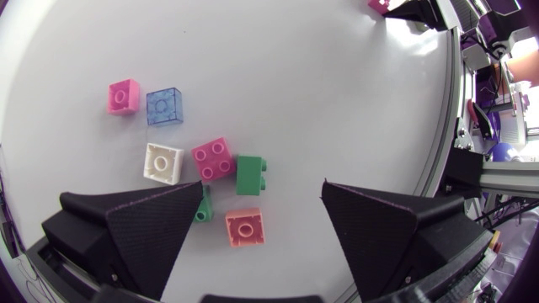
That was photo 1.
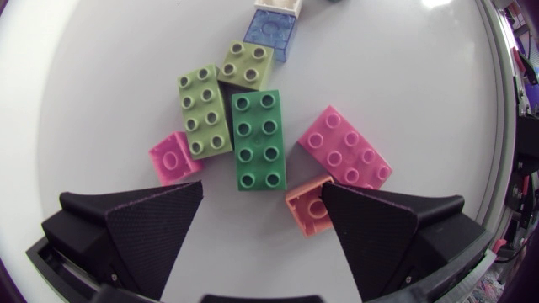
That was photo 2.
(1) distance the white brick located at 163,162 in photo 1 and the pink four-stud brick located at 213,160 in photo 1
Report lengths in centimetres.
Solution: Measured in 3D, the distance from the white brick located at 163,162 in photo 1 to the pink four-stud brick located at 213,160 in photo 1 is 5.0 centimetres.
